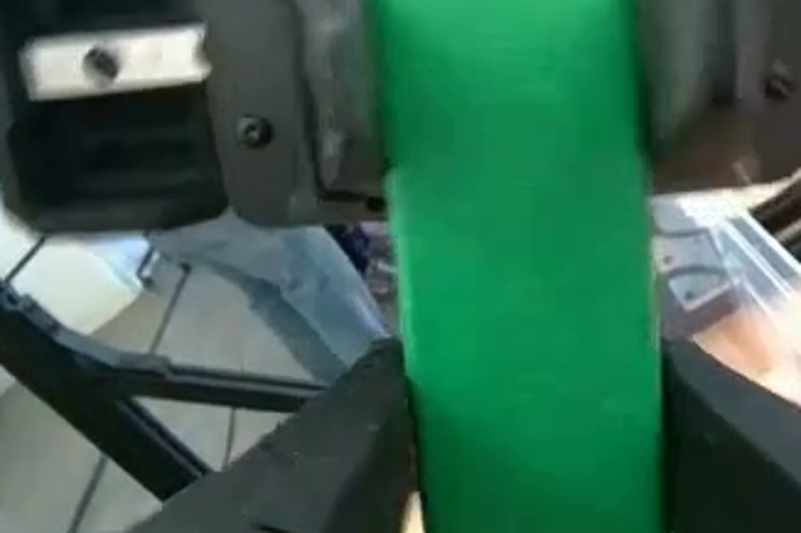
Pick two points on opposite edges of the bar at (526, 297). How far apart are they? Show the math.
Real span ~ 2.9 cm
Opposite edges: (401, 310), (653, 284)
Apparent span = sqrt((653 - 401)**2 + (310 - 284)**2) = 253 px
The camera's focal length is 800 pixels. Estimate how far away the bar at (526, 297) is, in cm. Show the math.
Depth = focal length * real span / apparent span = 800 * 2.9 / 253 = 9.2 cm
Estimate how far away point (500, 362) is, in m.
0.094
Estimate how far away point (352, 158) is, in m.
0.096
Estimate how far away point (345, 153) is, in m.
0.096
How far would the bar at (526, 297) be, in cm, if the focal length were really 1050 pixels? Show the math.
Depth = focal length * real span / apparent span = 1050 * 2.9 / 253 = 12.0 cm
